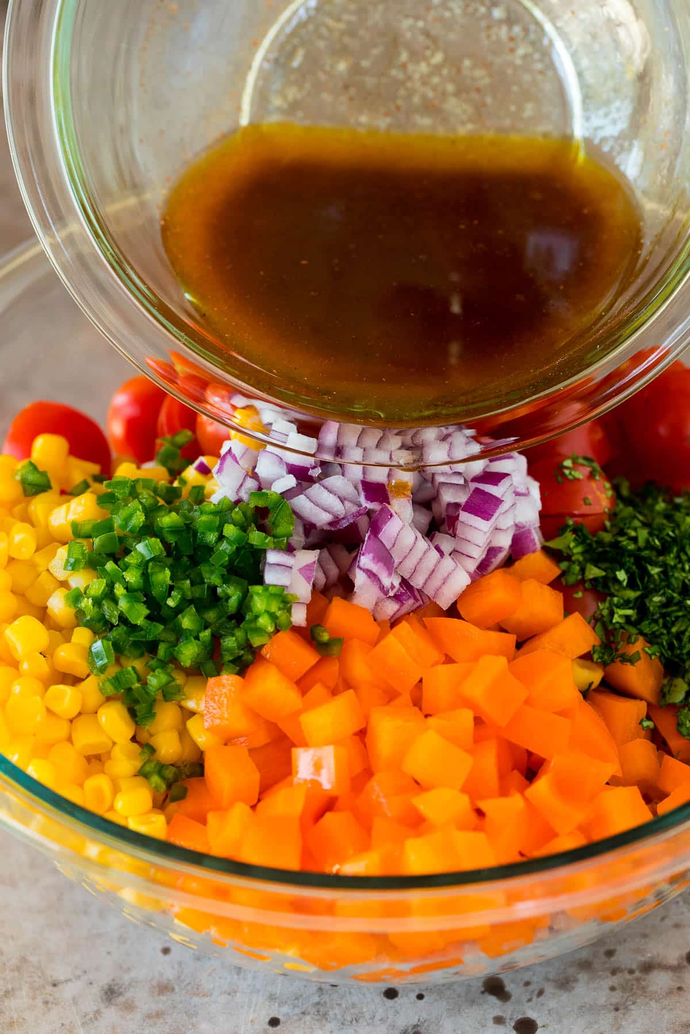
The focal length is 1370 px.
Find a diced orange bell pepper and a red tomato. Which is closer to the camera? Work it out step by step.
Diced orange bell pepper: at (468, 639), depth ≈ 29.2 cm
Red tomato: at (134, 419), depth ≈ 37.4 cm
Depths: 29.2 < 37.4
Closer to the camera: diced orange bell pepper
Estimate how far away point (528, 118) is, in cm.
34.0
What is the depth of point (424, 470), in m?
0.314
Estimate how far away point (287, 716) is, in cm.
28.3
